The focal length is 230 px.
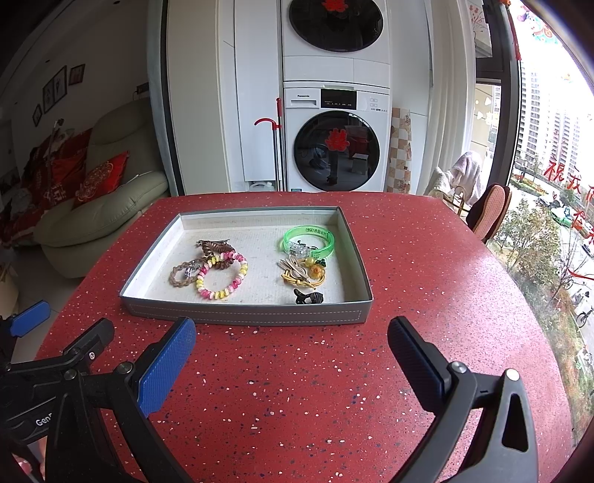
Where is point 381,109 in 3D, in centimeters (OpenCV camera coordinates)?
(50.2, -79.7, 100.5)

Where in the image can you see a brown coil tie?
(215,248)

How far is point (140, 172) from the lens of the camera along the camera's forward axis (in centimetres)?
112.5

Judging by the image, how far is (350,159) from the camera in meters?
1.202

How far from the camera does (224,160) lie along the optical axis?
980 millimetres

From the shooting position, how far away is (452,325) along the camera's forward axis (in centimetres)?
21.2

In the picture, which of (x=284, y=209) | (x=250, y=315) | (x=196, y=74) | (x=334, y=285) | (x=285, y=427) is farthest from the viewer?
(x=196, y=74)

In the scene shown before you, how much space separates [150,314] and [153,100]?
3.692ft

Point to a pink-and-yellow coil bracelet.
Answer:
(222, 276)

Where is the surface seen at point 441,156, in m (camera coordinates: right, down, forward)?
(0.792, -0.513, 0.929)

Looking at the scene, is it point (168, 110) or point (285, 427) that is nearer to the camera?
point (285, 427)

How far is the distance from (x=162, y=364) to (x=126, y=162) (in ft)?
5.271

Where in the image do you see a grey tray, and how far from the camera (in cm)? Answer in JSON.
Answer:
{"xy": [244, 313], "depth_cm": 21.8}

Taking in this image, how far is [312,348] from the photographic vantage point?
8.32 inches

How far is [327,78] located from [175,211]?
3.425ft

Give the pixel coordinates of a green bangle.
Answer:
(308, 239)

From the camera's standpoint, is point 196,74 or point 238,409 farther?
point 196,74

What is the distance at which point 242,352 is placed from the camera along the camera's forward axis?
0.686 ft

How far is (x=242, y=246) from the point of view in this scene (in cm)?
34.6

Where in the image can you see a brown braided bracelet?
[182,273]

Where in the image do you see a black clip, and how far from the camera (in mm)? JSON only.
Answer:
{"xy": [313, 297], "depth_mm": 240}

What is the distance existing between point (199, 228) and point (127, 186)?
2.623 feet

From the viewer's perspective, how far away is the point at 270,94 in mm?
1031
